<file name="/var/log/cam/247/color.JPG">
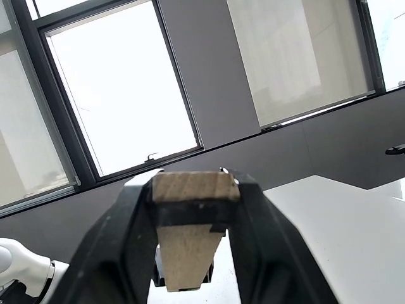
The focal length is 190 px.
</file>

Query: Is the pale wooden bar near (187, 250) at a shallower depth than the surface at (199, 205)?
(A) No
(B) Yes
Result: (A) No
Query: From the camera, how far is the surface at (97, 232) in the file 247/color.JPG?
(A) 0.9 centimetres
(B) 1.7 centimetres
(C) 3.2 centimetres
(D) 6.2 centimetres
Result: (D) 6.2 centimetres
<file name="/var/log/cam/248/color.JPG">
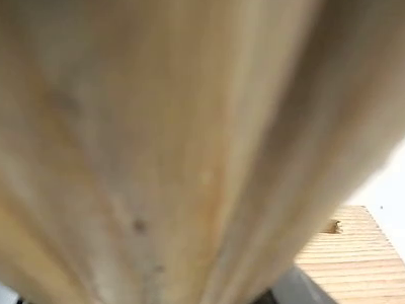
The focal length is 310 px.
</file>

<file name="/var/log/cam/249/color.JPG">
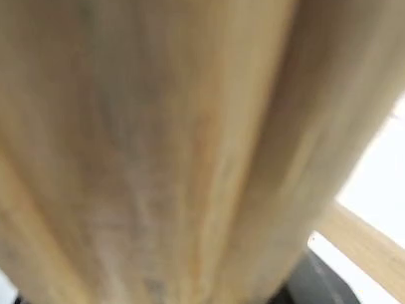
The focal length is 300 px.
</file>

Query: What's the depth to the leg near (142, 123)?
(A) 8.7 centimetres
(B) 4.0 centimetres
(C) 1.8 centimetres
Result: (B) 4.0 centimetres
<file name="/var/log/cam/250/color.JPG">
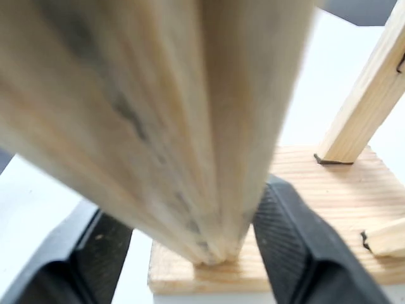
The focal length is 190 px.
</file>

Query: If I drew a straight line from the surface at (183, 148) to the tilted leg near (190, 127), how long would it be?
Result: 0.6 centimetres.
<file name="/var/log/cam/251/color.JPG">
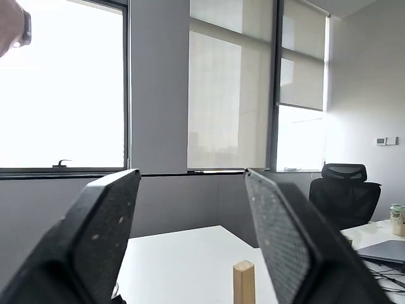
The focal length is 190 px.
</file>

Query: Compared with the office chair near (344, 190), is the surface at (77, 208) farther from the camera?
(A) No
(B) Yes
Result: (A) No
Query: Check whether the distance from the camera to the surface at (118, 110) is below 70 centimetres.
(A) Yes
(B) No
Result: (B) No
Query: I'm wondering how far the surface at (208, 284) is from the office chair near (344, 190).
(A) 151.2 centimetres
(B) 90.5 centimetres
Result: (A) 151.2 centimetres
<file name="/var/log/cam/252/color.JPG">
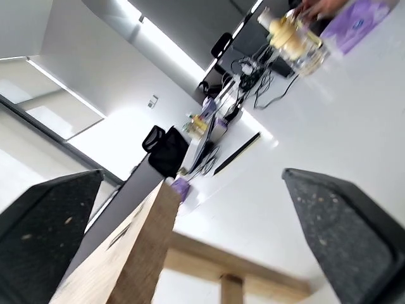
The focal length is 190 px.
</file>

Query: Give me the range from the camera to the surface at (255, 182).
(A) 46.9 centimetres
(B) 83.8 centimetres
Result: (A) 46.9 centimetres
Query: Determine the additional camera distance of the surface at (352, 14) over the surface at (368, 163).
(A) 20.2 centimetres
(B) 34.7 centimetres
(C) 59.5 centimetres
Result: (A) 20.2 centimetres
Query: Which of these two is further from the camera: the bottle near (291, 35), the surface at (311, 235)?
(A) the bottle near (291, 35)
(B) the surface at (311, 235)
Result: (A) the bottle near (291, 35)
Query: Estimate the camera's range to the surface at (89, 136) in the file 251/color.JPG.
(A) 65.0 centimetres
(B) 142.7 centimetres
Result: (B) 142.7 centimetres
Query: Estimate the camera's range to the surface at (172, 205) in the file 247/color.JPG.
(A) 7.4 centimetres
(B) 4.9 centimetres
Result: (A) 7.4 centimetres
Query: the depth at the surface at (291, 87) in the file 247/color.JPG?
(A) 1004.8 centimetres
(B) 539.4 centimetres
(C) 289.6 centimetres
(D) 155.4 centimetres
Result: (D) 155.4 centimetres
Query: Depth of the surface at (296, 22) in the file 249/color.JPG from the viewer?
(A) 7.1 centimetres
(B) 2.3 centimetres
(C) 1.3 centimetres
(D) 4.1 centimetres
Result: (D) 4.1 centimetres
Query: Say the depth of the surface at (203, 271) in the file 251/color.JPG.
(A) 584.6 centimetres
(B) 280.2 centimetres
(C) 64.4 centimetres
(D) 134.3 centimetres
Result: (C) 64.4 centimetres
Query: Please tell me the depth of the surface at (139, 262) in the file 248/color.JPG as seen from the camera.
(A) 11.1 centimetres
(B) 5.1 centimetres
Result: (B) 5.1 centimetres
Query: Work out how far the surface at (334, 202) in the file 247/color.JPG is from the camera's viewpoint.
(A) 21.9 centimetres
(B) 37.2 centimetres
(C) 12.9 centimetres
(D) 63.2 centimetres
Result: (D) 63.2 centimetres
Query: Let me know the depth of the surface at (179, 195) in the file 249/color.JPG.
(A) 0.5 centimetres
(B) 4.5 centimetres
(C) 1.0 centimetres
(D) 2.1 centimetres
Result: (B) 4.5 centimetres
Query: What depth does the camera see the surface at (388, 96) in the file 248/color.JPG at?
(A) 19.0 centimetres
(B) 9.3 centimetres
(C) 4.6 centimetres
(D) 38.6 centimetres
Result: (C) 4.6 centimetres
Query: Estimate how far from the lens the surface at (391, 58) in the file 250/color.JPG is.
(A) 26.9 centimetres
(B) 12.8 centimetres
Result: (B) 12.8 centimetres
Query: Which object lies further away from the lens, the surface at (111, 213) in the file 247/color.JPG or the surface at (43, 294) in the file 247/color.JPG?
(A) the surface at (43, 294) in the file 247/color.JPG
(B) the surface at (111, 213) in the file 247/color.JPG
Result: (A) the surface at (43, 294) in the file 247/color.JPG
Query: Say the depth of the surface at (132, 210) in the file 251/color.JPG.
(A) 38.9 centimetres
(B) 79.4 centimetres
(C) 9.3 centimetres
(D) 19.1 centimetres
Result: (C) 9.3 centimetres
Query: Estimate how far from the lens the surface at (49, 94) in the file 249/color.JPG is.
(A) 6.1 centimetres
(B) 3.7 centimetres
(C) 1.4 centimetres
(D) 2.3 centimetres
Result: (B) 3.7 centimetres
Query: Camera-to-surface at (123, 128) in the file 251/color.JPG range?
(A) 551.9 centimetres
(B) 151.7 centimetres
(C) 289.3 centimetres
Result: (B) 151.7 centimetres
